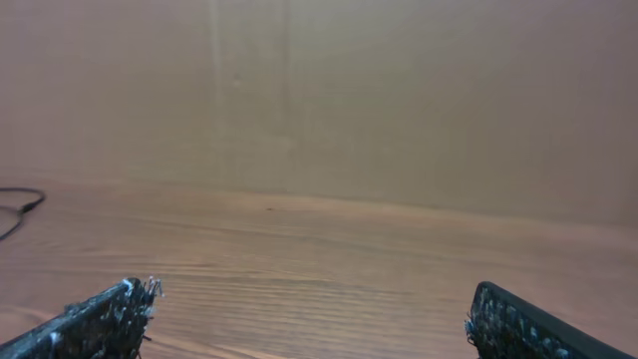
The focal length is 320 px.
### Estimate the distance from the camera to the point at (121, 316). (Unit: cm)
7.7 cm.

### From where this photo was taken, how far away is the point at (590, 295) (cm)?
40.0 cm.

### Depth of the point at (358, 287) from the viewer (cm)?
40.5 cm.

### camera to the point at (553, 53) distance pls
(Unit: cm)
50.4 cm.

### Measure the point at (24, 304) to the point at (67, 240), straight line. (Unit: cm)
14.1 cm.

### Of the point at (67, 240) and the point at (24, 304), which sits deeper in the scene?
The point at (67, 240).

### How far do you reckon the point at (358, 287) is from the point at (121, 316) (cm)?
35.8 cm.

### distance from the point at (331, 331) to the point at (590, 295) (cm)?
33.3 cm.

